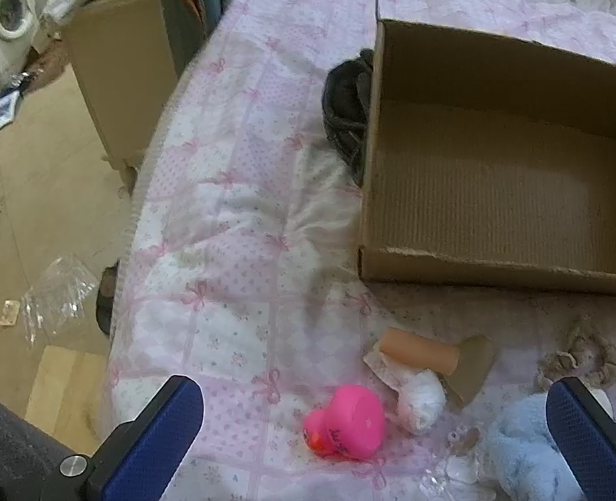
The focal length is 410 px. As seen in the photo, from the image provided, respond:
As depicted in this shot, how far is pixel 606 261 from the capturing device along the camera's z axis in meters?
0.292

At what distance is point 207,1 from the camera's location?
0.497m

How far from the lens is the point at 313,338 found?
27.4 centimetres

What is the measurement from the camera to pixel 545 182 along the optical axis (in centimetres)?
32.3

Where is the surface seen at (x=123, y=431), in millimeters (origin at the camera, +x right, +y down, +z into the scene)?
(-45, 41, 82)

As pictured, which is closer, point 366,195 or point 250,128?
point 366,195

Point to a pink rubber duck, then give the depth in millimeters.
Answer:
[346,423], 207 millimeters

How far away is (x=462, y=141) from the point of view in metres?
0.344

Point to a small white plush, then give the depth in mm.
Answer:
(419, 399), 227 mm

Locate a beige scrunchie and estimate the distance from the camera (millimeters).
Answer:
(578, 355), 236 millimeters

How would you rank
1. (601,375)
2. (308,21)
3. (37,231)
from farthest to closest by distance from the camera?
1. (37,231)
2. (308,21)
3. (601,375)

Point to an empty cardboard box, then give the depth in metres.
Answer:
(532,166), 0.329 metres

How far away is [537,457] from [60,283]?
1120mm

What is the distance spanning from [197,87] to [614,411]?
1.782ft

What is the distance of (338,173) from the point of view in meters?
0.382

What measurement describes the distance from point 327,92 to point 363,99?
0.039 m

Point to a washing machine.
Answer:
(11,3)

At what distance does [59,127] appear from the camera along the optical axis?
1.456 m

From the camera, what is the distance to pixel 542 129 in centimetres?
33.8

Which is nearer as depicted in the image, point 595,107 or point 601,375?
point 601,375

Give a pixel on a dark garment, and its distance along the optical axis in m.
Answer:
[346, 106], 0.394 m

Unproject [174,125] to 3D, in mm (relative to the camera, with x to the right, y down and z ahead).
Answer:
(-161, -146, 450)

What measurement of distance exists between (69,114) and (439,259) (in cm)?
181.8
